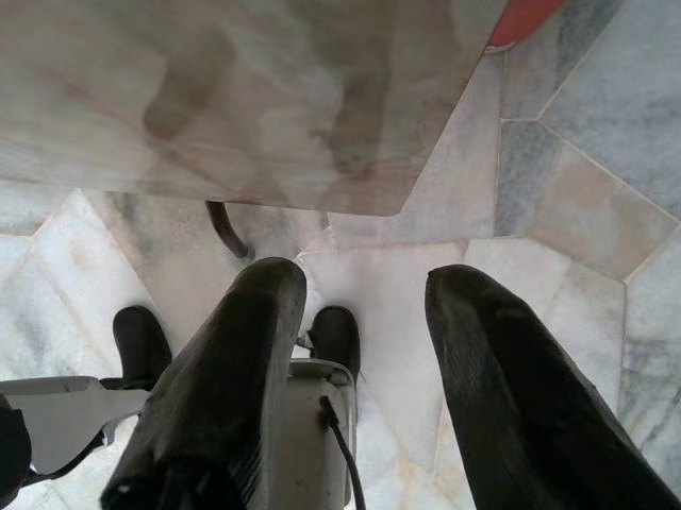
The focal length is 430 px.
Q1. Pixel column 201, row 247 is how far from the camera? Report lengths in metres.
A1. 0.660 m.

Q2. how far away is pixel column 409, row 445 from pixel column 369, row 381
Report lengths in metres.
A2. 0.114 m.

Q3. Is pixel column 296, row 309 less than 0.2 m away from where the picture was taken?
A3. Yes.

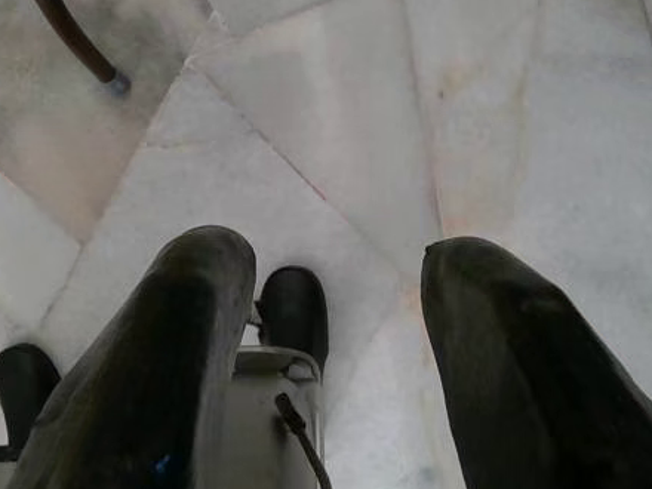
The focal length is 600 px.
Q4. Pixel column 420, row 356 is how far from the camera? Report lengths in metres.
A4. 0.652 m.

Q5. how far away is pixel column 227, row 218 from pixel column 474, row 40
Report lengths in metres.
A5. 0.329 m.

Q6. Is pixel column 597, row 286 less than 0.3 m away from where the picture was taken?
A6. No.

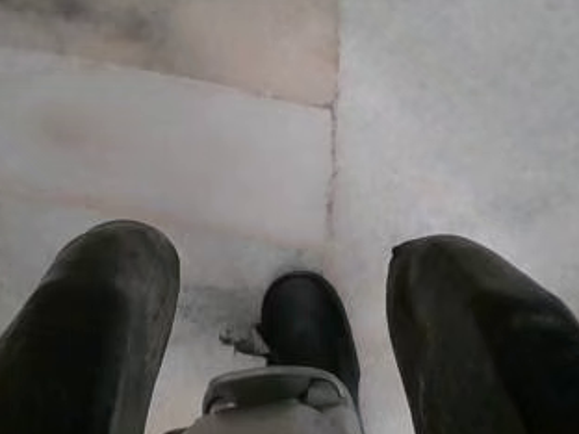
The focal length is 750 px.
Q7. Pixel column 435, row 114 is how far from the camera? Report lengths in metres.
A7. 0.626 m.

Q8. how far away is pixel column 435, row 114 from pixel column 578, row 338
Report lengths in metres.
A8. 0.556 m.

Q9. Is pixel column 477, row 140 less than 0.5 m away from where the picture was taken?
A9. No.

